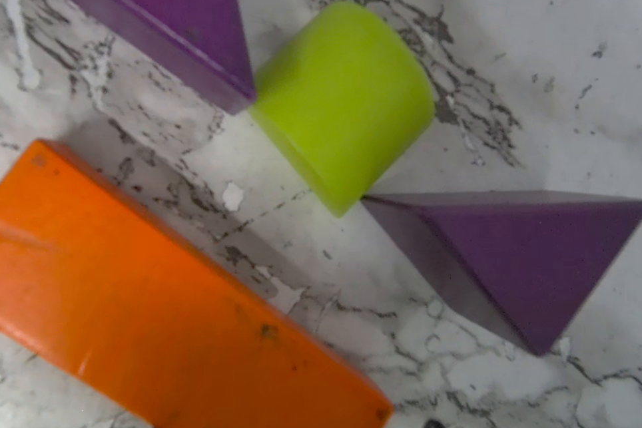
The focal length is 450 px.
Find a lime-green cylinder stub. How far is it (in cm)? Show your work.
Pixel: (342, 108)
Endpoints: (288, 43), (397, 157)
Size in pixels = √((397 - 288)² + (157 - 43)²) = 158 px
Actual size ≈ 3.2 cm
Distance from the camera = focal length · actual size / size in pixels = 450 · 3.2 / 158 = 9.1 cm
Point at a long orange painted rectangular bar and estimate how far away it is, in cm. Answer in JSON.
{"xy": [62, 261], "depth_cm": 7.8}
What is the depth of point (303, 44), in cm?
9.1
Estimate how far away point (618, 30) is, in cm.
12.6
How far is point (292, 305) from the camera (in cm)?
10.6
